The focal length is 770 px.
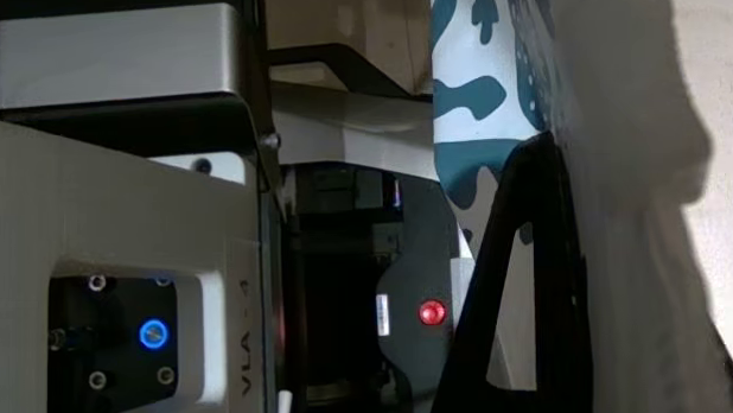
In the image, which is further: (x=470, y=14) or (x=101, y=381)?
(x=101, y=381)

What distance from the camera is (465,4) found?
0.14m

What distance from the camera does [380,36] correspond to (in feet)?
3.56

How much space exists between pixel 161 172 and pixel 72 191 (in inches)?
2.66

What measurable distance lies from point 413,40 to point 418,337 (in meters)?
0.47

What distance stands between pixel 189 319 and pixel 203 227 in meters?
0.06

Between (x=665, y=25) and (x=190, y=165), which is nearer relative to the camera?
(x=665, y=25)

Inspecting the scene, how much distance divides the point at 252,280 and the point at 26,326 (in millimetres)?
193

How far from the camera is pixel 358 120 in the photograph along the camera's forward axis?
2.693ft

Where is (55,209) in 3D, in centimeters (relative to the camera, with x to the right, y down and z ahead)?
(-9.6, 0.0, 26.1)

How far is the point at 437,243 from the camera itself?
786mm

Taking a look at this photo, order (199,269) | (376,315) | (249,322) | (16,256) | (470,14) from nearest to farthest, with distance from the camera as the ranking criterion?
1. (470,14)
2. (16,256)
3. (199,269)
4. (249,322)
5. (376,315)

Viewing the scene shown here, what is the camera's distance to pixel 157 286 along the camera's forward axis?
0.46 metres

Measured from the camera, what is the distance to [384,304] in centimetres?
79.7

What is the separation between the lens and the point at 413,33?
3.535 feet

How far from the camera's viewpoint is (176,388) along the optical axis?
1.467 ft

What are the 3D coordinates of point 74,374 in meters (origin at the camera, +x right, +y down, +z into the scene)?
(-0.155, 0.090, 0.451)

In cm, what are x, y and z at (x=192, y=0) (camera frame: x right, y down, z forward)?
(-9.5, -11.7, 45.1)

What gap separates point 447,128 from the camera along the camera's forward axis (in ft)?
0.44

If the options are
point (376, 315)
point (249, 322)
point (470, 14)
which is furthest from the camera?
point (376, 315)

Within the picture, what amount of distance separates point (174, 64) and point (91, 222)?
0.598 ft

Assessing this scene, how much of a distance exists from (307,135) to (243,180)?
0.40 m

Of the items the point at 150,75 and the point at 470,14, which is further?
the point at 150,75
